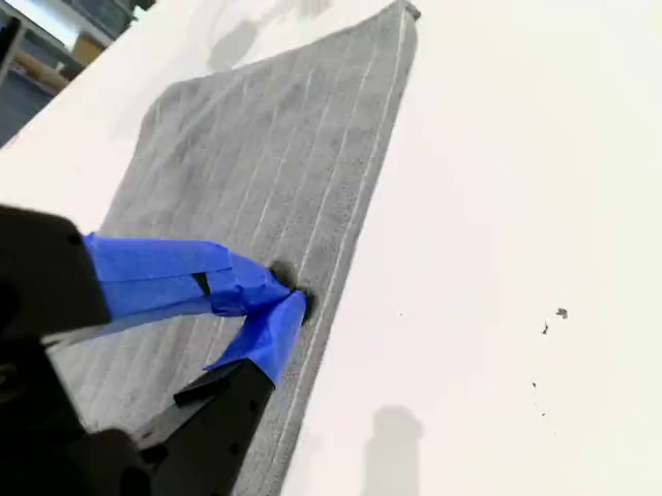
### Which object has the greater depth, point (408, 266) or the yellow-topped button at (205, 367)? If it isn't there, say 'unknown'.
unknown

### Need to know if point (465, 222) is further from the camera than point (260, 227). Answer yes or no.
no

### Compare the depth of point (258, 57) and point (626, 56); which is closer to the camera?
point (626, 56)

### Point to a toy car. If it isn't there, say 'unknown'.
unknown

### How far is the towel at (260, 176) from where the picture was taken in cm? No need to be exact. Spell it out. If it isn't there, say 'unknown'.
thirty-one centimetres

